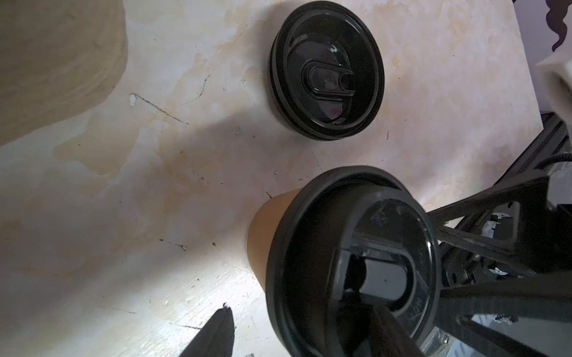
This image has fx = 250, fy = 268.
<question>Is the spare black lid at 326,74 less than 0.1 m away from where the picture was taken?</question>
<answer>Nope</answer>
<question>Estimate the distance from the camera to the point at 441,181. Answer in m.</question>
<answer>0.279</answer>
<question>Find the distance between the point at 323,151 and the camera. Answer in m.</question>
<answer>0.213</answer>
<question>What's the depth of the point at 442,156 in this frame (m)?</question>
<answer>0.282</answer>
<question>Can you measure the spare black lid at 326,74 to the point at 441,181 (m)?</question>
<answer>0.188</answer>
